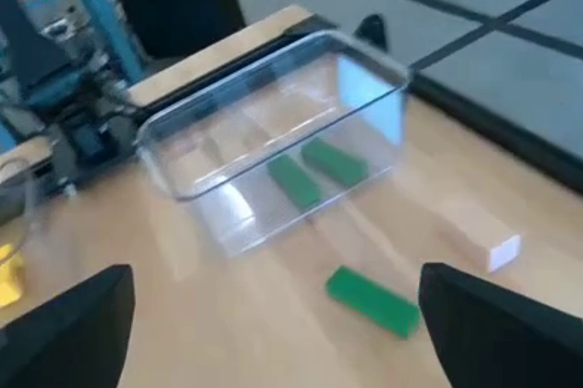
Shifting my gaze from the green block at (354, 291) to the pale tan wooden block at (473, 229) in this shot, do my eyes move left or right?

right

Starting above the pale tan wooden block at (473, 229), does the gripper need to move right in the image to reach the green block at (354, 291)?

no

